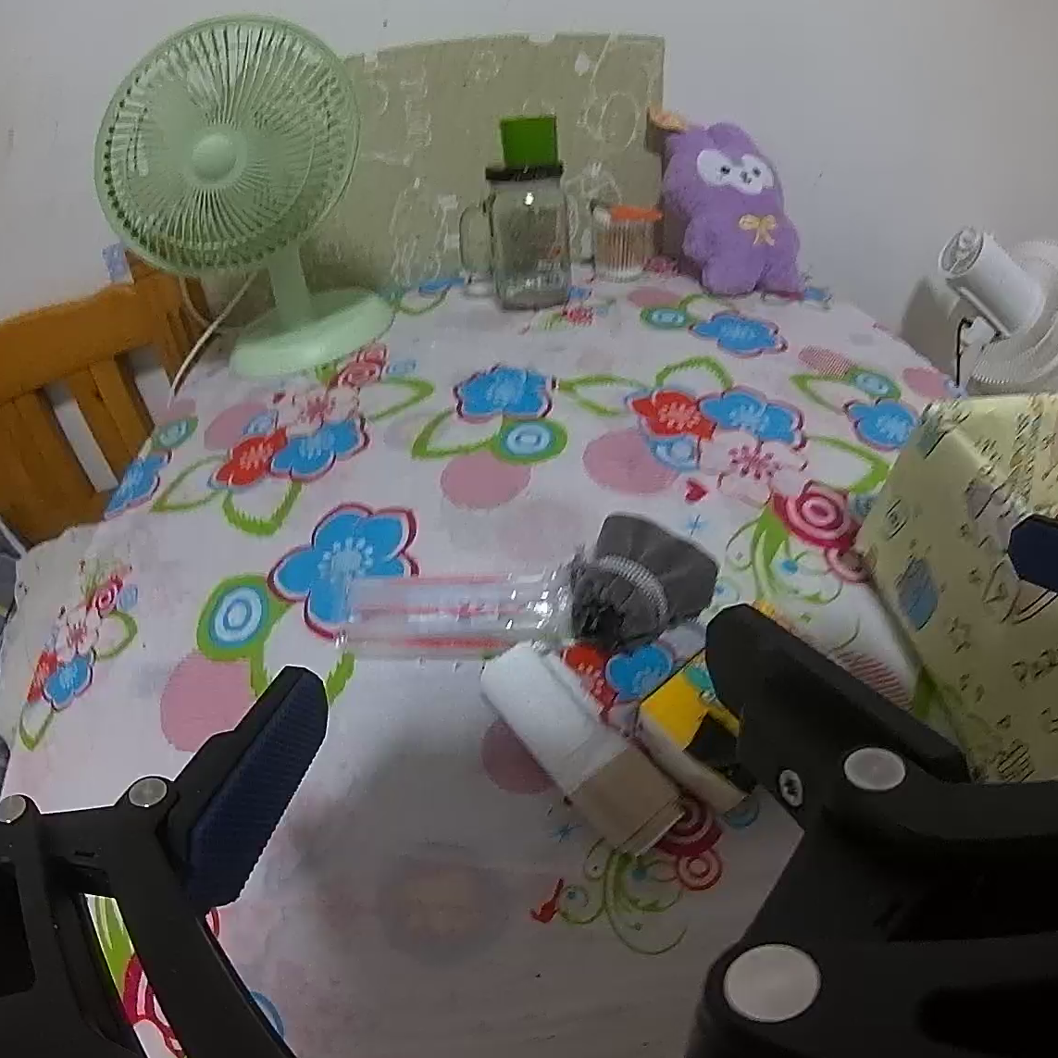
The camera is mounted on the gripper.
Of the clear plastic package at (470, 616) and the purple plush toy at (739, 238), the purple plush toy is taller.
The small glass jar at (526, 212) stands 12.5 cm high.
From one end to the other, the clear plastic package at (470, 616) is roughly 9.9 cm.
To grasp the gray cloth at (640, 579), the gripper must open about 5.2 cm.
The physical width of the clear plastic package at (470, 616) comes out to 3.5 cm.
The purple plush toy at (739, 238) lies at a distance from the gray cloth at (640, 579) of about 44.3 cm.
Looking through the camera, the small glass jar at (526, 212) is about 45.9 cm away.
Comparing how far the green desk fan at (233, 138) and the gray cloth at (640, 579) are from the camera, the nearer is the gray cloth.
